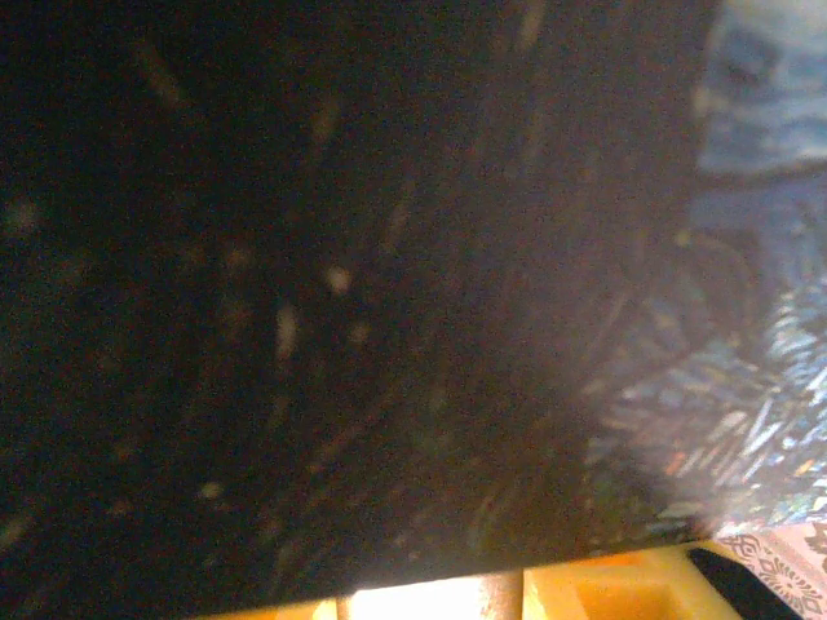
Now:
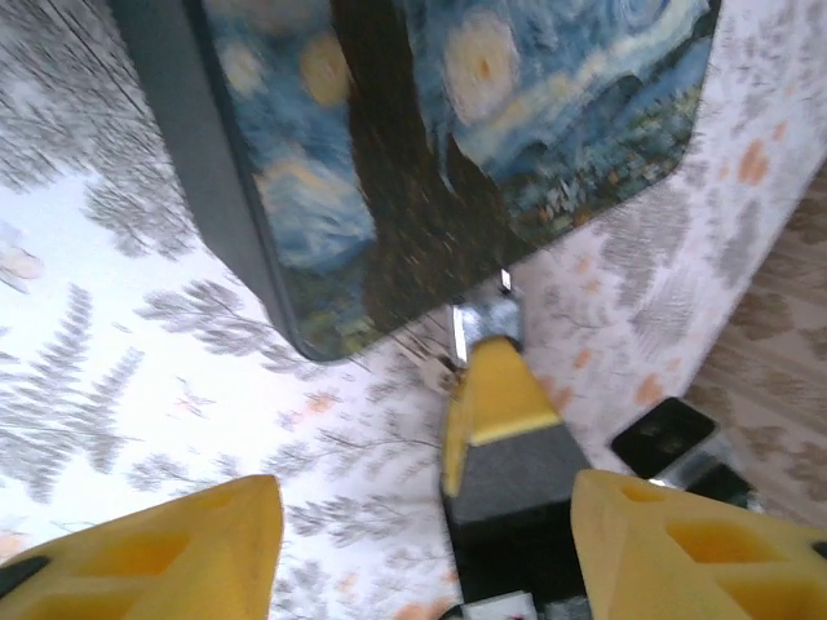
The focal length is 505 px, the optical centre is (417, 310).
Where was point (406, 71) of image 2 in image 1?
moved
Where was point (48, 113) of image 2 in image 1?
out of view
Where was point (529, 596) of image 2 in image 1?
out of view
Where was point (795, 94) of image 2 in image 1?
out of view
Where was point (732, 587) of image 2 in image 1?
on the gripper
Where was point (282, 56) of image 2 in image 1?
moved
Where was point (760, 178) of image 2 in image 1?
out of view
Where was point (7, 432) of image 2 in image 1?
out of view
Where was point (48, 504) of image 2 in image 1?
out of view
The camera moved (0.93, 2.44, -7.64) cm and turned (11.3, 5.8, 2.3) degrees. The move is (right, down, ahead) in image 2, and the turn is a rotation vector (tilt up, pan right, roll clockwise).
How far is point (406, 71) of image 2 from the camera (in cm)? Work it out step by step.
In image 1: it moved, so can't triangulate
Depth by eye: about 10.6 cm
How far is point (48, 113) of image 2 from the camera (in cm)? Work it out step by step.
In image 1: out of view, so can't triangulate
Depth by eye: about 12.9 cm
